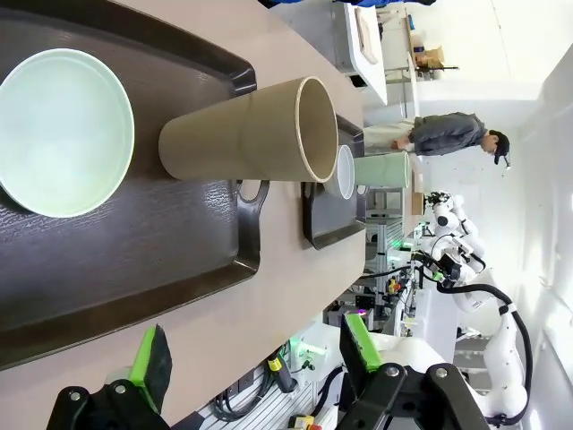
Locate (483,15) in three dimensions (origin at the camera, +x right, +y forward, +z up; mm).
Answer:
(3421, 3905, 3465)

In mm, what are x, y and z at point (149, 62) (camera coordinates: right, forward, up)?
(-134, 290, 165)

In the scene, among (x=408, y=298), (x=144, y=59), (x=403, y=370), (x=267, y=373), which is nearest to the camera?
(x=403, y=370)

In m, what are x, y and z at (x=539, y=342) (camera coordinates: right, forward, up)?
(3.383, 3.049, -1.578)

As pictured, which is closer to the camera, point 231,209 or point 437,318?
point 231,209

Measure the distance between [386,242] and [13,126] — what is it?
2.343 m

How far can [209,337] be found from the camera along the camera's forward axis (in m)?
0.388

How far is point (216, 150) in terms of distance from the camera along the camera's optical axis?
0.265 metres

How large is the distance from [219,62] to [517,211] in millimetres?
5657

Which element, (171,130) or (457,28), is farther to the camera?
(457,28)

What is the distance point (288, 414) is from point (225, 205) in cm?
81.1

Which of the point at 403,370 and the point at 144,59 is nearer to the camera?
the point at 403,370

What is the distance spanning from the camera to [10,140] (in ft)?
0.537

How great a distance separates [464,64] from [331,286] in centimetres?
522.3

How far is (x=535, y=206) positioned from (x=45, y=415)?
5.404 metres

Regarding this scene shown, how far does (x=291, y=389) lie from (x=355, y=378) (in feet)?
2.646

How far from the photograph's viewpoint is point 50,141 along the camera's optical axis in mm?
199

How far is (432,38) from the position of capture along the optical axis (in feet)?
14.451

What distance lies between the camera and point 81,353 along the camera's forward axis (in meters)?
0.235

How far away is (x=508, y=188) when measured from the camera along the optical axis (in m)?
4.433

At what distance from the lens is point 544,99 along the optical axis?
293.3cm

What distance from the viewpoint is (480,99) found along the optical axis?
3.482 meters

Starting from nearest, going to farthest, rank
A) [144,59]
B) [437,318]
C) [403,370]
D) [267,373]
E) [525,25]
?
1. [403,370]
2. [144,59]
3. [267,373]
4. [437,318]
5. [525,25]
